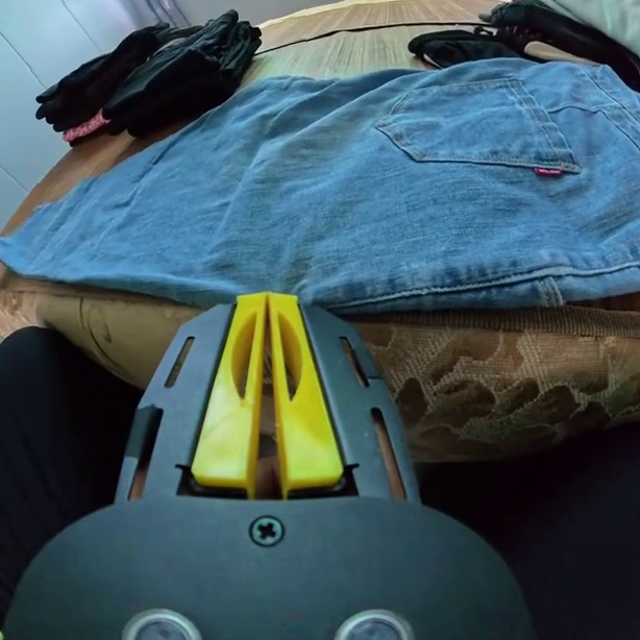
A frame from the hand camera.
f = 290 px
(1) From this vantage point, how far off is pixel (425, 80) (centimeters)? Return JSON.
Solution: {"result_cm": 26.0}
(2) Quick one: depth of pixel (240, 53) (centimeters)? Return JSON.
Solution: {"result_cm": 47.4}
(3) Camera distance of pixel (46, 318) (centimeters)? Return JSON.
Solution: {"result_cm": 33.8}
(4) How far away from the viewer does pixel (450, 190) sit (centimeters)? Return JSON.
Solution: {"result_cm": 18.1}
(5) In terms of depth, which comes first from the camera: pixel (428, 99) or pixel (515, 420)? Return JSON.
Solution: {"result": "pixel (515, 420)"}
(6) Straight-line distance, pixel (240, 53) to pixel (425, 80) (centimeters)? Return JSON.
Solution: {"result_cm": 48.6}
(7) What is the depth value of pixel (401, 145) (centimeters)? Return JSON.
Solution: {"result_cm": 21.8}
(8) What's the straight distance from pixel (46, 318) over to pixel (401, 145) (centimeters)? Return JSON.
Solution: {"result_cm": 54.5}
